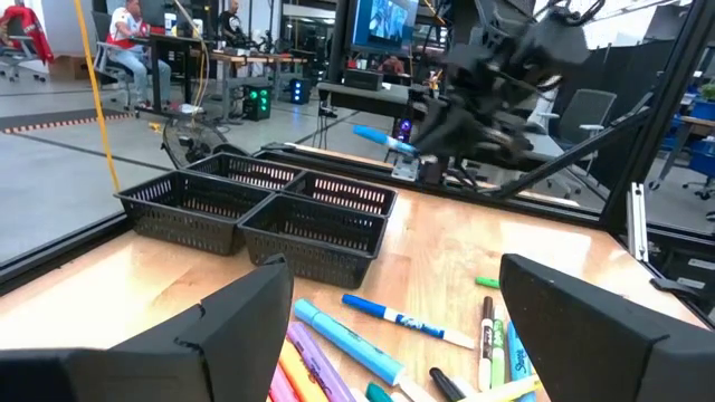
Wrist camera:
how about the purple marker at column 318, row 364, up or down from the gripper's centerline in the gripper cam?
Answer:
down
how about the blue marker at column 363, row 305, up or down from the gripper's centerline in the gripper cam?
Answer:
down
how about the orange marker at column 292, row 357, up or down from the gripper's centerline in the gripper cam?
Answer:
down
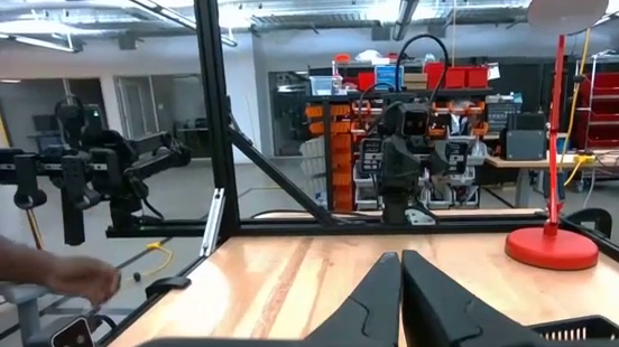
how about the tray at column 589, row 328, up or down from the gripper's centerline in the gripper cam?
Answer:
down
